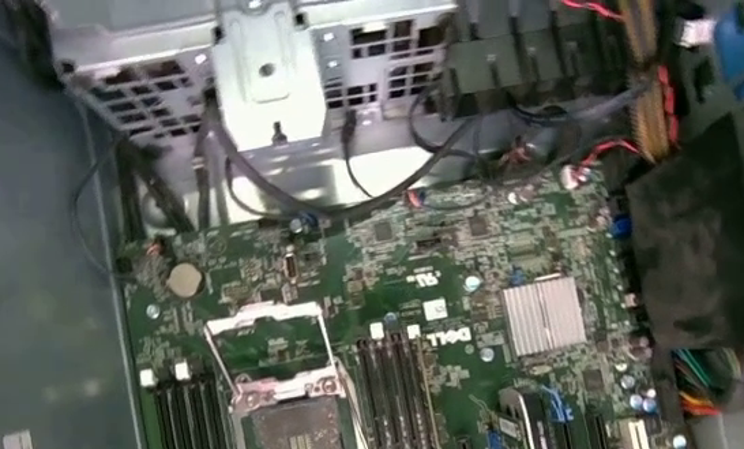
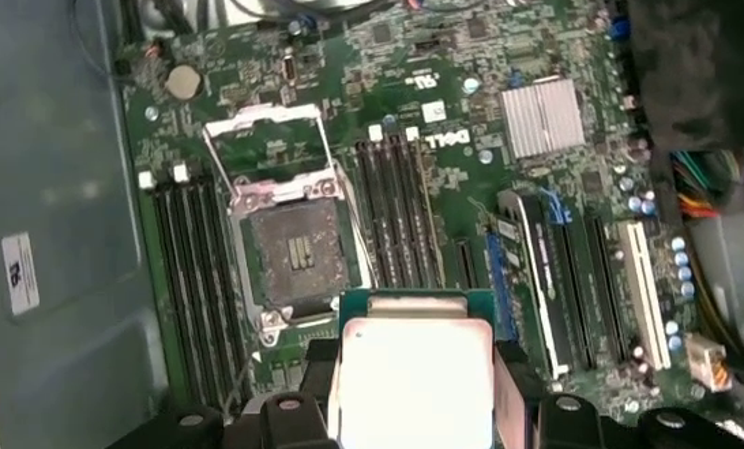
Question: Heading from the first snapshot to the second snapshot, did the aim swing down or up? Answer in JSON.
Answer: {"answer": "down"}

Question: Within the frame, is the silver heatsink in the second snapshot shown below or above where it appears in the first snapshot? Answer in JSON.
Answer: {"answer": "above"}

